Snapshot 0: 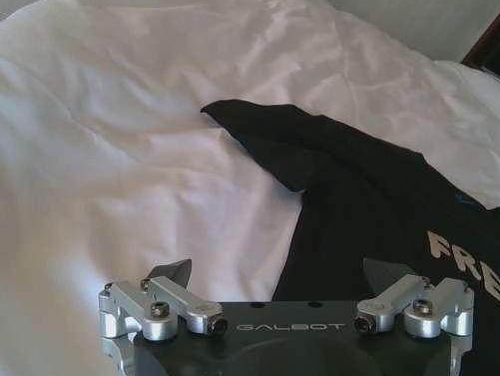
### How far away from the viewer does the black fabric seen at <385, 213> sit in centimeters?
45.8

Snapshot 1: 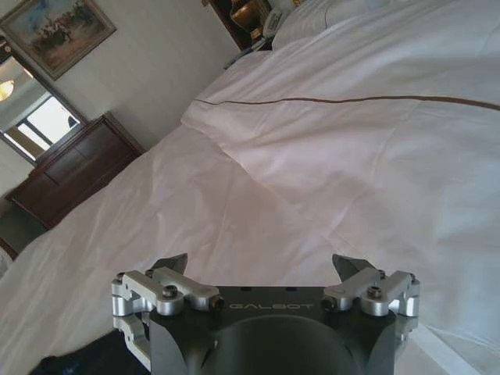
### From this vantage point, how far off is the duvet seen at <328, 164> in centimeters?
39.3

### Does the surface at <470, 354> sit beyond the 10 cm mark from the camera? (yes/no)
yes

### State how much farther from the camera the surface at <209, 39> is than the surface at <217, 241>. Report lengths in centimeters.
275.0

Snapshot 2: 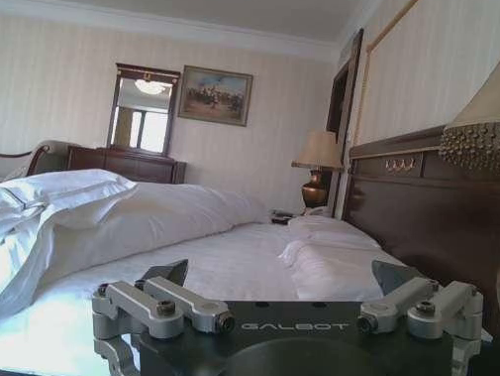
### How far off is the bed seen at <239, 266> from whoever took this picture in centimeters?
139.9

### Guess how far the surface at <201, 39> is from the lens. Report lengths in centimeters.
438.7

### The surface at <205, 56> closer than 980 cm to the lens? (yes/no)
yes

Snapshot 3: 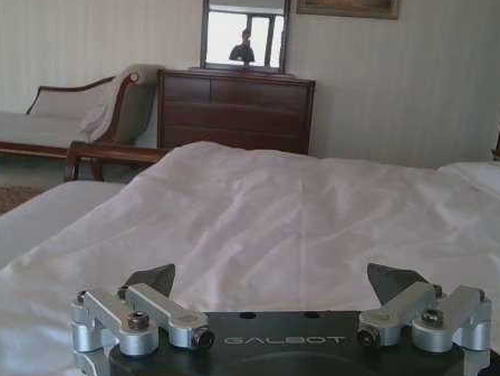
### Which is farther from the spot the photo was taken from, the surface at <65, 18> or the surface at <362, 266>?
surface at <65, 18>

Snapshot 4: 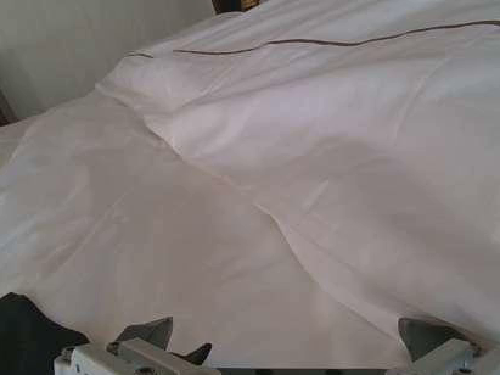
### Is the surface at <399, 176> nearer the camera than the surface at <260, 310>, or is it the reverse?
surface at <399, 176>

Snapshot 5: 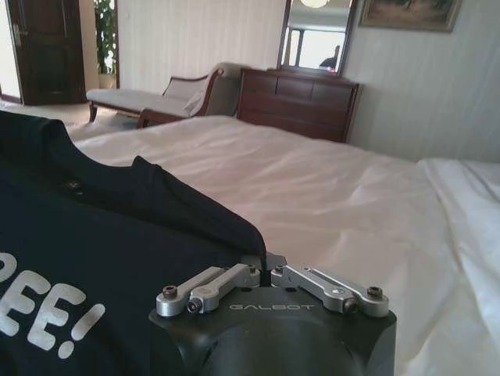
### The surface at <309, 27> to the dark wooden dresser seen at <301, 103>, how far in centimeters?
84.4

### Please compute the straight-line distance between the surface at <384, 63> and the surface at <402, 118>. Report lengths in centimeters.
54.6

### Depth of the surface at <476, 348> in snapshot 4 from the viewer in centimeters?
14.7

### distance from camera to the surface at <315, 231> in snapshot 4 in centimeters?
24.7

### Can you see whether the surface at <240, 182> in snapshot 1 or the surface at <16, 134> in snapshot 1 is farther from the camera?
surface at <16, 134> in snapshot 1

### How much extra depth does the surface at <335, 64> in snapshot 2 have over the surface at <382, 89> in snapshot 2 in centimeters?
197.6

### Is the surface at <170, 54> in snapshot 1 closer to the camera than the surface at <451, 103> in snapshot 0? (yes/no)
no

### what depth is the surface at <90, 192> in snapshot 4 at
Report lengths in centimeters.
56.1

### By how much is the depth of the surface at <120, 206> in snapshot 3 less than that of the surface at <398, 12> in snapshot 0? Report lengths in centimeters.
228.9

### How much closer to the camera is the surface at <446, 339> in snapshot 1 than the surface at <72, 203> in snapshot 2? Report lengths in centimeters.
89.7

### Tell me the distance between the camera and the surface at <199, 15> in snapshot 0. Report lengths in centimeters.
68.0

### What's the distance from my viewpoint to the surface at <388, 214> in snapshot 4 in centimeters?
22.0

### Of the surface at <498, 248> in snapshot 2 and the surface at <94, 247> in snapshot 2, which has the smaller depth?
surface at <498, 248> in snapshot 2

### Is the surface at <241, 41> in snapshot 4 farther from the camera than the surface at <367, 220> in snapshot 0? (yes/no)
yes

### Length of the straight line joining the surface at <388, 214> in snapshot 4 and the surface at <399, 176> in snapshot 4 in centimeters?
2.9

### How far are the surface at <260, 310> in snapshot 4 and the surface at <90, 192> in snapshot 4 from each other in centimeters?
34.9

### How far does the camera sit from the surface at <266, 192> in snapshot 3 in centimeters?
120.2

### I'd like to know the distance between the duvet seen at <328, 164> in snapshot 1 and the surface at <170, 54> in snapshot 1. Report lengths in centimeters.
324.5

